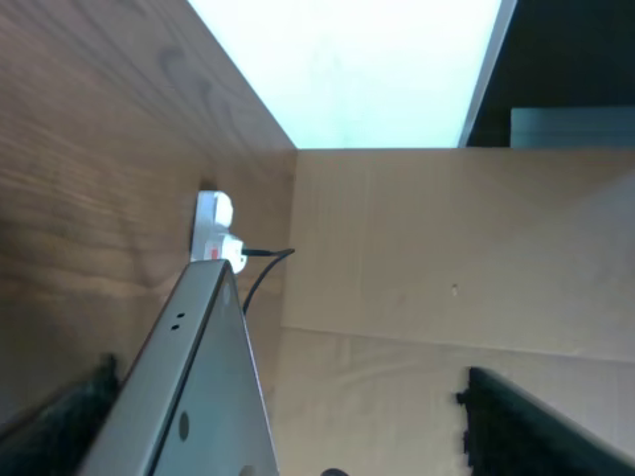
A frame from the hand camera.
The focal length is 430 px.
Of the spot at 537,382 and the spot at 308,259, which one is farther from the camera? the spot at 308,259
How much is the distance from the tan wall @ 475,265 to the spot at 606,419? Round it. Spell it out. thirty-five centimetres
How far off is the spot at 541,347 from the spot at 308,259? Round it. Spell it out. forty-nine centimetres
